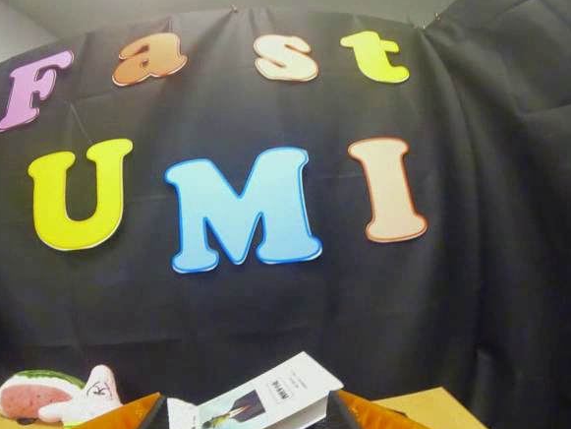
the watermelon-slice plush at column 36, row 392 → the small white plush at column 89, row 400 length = 0.170m
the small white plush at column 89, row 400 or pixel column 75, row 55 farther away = Pixel column 75, row 55
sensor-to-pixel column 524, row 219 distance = 0.689m
